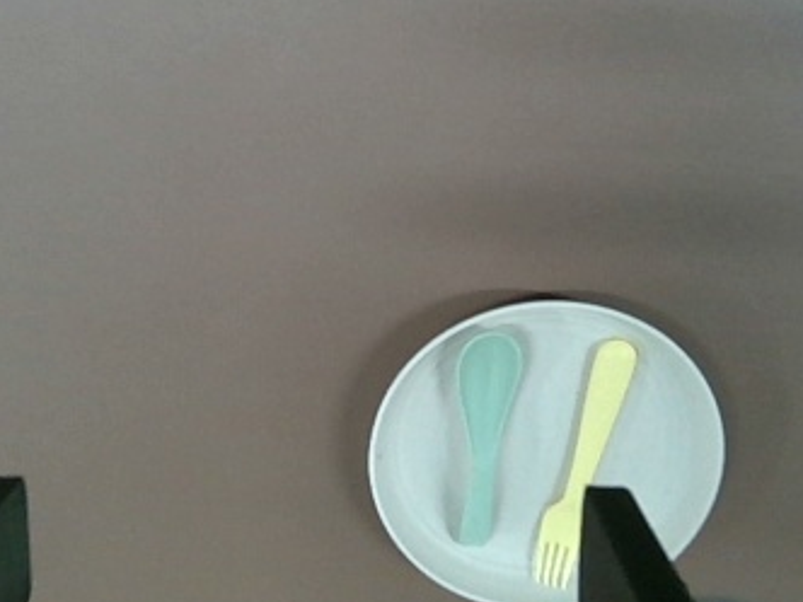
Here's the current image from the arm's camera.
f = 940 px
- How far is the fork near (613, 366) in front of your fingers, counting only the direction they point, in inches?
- around 13.9 in
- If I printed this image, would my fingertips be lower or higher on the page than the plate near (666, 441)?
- lower
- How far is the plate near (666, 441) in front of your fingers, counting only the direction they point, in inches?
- around 14.4 in
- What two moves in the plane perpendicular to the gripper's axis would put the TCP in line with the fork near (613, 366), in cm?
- 14.8 cm right, then 7.1 cm down
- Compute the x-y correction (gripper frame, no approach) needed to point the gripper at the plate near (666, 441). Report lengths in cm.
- 18.3 cm right, then 11.8 cm down
